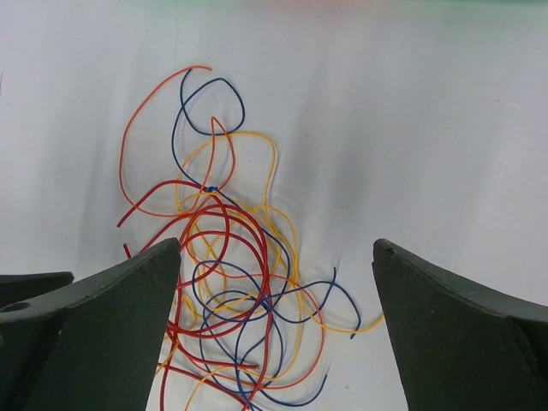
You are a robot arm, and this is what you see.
The surface at column 280, row 217 sits 29.2 centimetres from the camera.
Comparing how far the surface at column 167, row 288 and the surface at column 275, row 110 are from the camera, the nearer is the surface at column 167, row 288.
The estimated depth of the surface at column 326, row 235 from the camera is 28.4 centimetres.
